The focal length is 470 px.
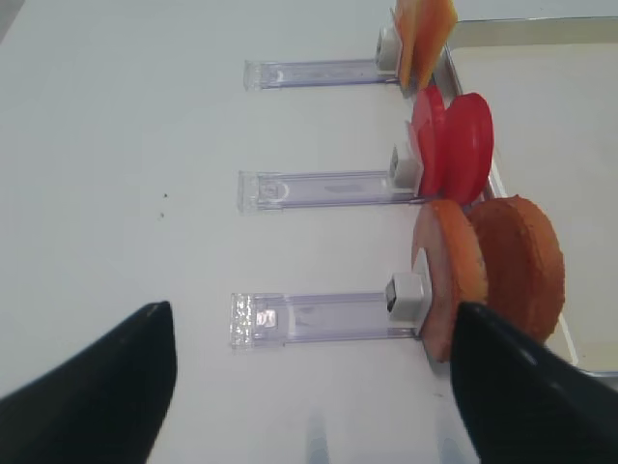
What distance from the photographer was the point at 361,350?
0.318 metres

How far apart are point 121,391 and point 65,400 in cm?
1.6

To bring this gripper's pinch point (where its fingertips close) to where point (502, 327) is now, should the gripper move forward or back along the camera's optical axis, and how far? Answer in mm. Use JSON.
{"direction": "back", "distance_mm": 20}

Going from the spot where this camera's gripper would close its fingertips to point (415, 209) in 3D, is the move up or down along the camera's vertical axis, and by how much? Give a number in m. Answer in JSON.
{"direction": "up", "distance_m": 0.029}

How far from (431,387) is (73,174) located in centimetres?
33.6

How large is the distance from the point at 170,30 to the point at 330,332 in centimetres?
39.5

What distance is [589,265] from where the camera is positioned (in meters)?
0.352

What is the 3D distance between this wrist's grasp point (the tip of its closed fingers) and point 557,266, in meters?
0.179

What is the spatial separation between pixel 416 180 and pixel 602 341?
6.56 inches

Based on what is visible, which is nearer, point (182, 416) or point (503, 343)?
point (503, 343)

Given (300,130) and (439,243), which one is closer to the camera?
(439,243)

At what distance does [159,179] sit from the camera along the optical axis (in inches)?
16.13

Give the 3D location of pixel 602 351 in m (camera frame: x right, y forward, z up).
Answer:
(0.193, 0.316, -0.093)

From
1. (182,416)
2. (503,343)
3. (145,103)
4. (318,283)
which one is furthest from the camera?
(145,103)

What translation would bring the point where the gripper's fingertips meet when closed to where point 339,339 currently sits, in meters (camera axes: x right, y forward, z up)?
(0.019, 0.201, -0.060)

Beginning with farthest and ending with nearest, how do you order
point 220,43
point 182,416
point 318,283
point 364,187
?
point 220,43 → point 364,187 → point 318,283 → point 182,416

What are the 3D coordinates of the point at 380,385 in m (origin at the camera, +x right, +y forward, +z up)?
(0.046, 0.305, -0.112)

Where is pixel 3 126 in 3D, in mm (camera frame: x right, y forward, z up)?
(-290, 451, 80)

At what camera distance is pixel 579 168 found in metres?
0.404

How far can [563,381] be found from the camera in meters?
0.080

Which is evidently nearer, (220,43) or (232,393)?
(232,393)

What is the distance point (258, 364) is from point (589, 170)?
315mm

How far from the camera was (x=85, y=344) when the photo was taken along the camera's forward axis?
0.325 metres

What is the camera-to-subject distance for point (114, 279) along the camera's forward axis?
35.4 centimetres

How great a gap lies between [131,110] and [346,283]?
0.274 metres

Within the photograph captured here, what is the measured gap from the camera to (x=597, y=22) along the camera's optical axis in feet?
1.614

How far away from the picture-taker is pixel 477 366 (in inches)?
4.02
